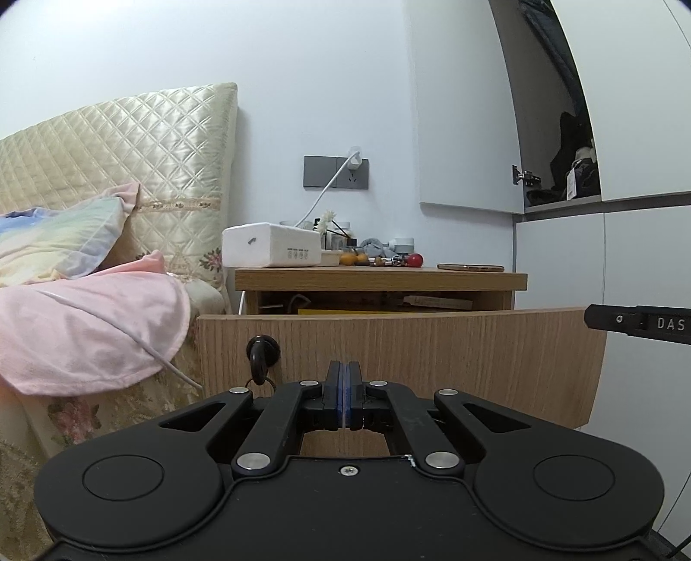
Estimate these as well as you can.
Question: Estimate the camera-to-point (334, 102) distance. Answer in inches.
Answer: approximately 31.0 inches

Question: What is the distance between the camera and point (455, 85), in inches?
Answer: approximately 32.0 inches

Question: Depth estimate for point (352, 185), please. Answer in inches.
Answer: approximately 32.2 inches

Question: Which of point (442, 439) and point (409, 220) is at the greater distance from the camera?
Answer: point (409, 220)

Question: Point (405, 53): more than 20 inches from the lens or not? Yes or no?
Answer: yes

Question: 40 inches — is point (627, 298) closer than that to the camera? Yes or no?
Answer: yes

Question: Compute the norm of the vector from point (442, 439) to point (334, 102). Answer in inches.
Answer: approximately 35.8 inches

